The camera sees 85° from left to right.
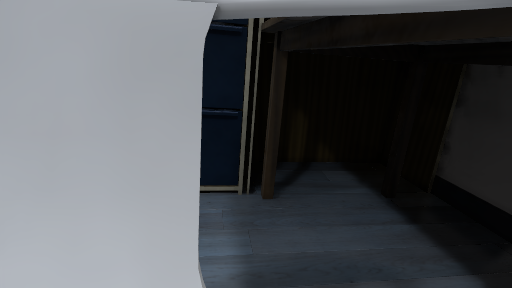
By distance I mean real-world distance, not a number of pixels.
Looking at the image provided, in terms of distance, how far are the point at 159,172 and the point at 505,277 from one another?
1182 millimetres

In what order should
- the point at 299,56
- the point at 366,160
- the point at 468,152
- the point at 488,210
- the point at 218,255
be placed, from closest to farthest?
the point at 218,255 → the point at 488,210 → the point at 468,152 → the point at 299,56 → the point at 366,160

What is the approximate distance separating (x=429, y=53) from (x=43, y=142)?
4.357ft

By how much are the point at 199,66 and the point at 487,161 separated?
143.4 cm

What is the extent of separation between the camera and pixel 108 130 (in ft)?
0.653

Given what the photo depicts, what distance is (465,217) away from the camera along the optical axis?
49.01 inches

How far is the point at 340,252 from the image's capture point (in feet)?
3.104

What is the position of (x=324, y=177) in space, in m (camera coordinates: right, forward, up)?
(0.385, 1.561, -0.188)

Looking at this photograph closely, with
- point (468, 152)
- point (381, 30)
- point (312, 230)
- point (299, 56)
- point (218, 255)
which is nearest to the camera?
point (381, 30)

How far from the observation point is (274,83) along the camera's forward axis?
1.108m

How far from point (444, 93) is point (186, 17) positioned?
1.533 metres

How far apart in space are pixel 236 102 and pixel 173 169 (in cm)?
97.8

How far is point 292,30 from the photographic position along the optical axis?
0.913 meters

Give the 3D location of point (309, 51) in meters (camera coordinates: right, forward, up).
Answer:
(0.213, 1.106, 0.369)

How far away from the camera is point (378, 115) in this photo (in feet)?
5.784

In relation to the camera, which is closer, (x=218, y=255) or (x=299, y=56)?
(x=218, y=255)

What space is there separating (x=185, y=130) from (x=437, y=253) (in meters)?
1.116

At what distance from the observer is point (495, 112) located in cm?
116.0

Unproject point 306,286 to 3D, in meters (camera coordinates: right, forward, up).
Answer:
(0.144, 0.791, -0.406)

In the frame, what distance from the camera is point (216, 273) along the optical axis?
31.99 inches

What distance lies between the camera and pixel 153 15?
7.81 inches

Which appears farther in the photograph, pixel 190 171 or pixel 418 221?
pixel 418 221

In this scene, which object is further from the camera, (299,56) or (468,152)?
(299,56)
